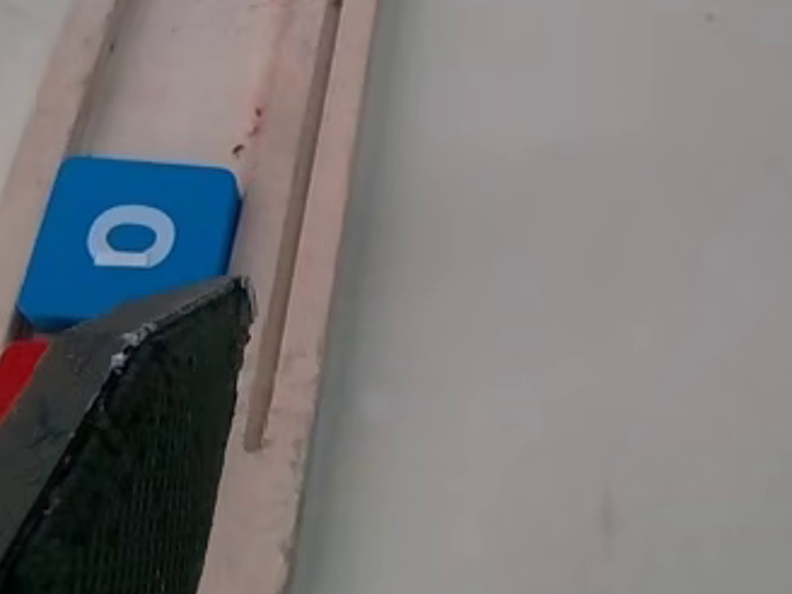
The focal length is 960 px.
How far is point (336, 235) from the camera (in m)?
0.176
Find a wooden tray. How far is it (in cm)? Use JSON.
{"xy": [220, 20], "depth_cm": 19.8}
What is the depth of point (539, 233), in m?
0.183
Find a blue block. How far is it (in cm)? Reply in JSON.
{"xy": [129, 225], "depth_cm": 16.6}
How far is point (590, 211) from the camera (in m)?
0.186
